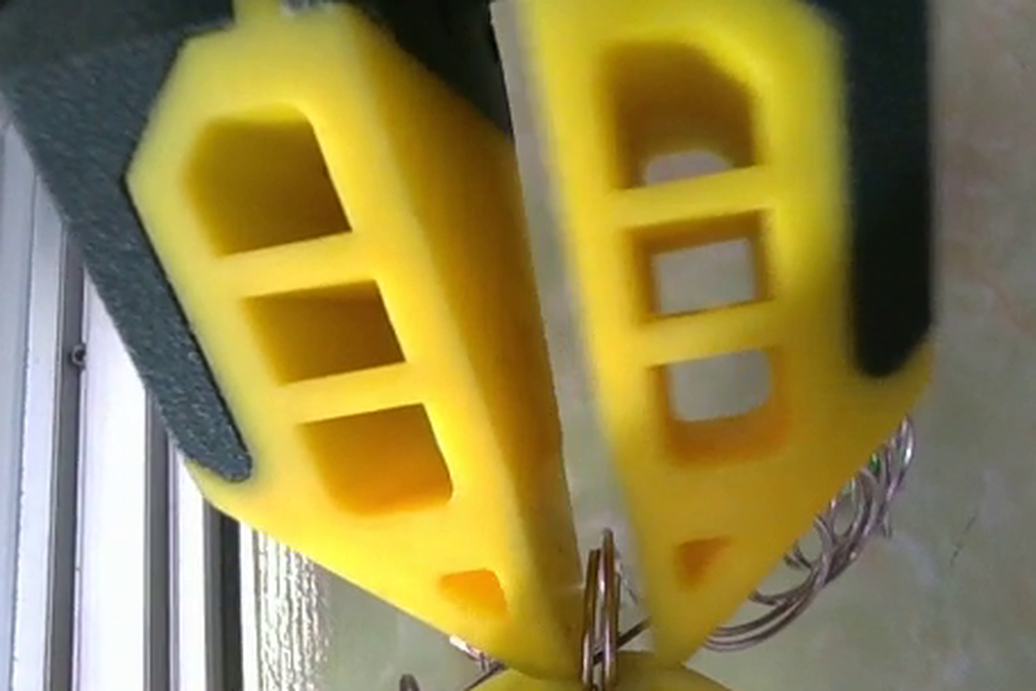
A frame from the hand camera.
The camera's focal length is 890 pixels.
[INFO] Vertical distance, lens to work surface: 28.3cm.
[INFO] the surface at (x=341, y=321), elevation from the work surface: 21.4cm.
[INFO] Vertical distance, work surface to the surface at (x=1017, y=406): 0.0cm.
